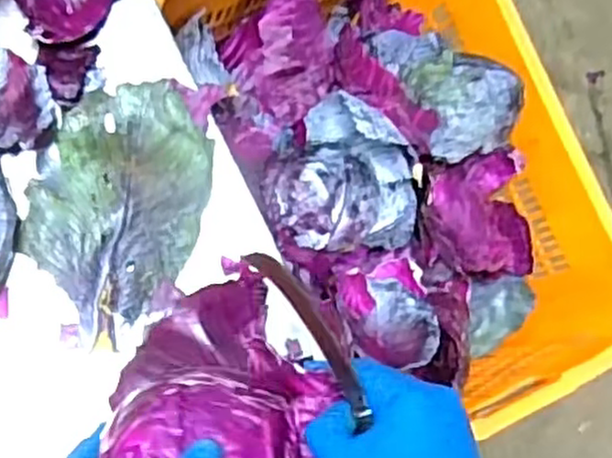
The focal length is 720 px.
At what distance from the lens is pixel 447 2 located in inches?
39.76

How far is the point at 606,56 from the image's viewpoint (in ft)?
5.559

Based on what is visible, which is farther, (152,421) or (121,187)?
(121,187)

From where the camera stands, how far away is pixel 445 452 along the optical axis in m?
0.389

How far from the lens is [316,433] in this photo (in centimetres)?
41.4

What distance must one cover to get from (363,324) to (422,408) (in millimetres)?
503

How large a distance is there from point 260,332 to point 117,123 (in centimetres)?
19.1

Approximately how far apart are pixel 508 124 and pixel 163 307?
0.549 metres

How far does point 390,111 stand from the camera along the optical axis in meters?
0.818

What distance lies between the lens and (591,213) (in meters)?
0.943

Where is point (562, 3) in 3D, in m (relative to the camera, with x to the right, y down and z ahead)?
(0.507, -0.443, 1.683)

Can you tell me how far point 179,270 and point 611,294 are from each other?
2.006 feet

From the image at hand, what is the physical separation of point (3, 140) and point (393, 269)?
20.15 inches

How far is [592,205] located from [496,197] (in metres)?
0.125

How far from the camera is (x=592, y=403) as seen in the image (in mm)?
1504

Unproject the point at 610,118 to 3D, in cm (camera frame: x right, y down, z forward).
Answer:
(62.3, -21.2, 169.4)

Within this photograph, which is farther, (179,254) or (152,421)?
(179,254)

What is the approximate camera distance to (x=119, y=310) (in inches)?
20.53

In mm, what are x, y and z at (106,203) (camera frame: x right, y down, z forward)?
(-141, -17, 505)

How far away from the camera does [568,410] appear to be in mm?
1506
